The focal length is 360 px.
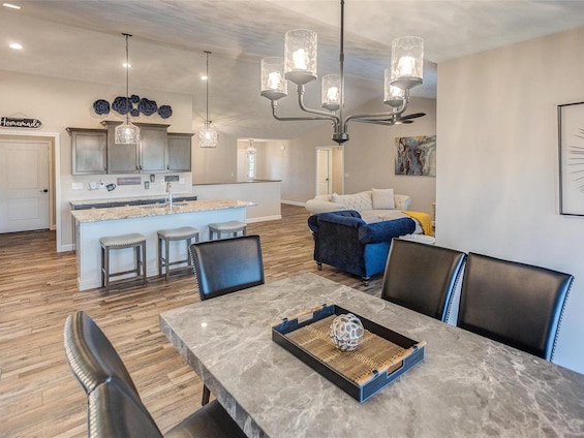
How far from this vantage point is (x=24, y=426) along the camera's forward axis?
2076 mm

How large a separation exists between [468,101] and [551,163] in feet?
2.47

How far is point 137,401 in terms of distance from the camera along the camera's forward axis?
89 cm

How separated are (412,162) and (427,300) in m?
7.41

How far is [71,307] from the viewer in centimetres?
379

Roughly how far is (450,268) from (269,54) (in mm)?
3772

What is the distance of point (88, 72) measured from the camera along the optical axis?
18.9 ft

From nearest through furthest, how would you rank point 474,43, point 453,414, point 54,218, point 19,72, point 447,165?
point 453,414
point 474,43
point 447,165
point 19,72
point 54,218

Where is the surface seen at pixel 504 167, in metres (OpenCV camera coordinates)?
(1.51, -0.36, 2.48)

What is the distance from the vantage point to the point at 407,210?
837 cm

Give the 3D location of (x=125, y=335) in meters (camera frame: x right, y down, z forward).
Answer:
(-1.43, 1.00, 3.13)

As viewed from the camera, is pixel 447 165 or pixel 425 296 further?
pixel 447 165

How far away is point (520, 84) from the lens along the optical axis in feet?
7.74

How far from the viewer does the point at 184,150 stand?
22.7 ft

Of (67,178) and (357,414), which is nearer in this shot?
(357,414)

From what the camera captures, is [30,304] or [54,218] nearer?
[30,304]

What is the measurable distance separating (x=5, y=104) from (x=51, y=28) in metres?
1.92

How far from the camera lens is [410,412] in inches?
39.2

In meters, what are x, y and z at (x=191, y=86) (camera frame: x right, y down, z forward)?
(-1.88, -2.50, 6.80)

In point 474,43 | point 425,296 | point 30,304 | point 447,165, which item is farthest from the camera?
point 30,304

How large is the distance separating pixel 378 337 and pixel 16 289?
4575mm

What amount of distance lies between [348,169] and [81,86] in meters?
6.87

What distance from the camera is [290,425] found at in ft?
3.15
